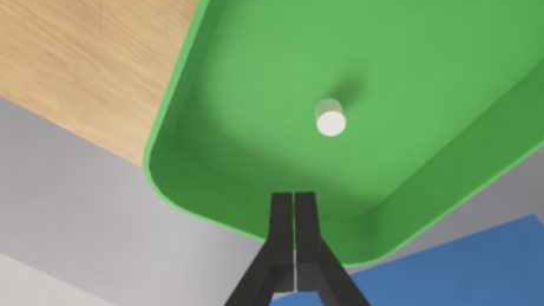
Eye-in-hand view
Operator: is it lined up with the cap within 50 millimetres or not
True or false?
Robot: True.
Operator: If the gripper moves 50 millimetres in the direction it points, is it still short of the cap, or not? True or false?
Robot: True.
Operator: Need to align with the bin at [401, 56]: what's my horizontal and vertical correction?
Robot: Right: 88 millimetres; up: 39 millimetres.
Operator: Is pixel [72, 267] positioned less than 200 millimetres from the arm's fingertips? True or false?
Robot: False.
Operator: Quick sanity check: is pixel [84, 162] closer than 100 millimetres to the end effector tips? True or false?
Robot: False.
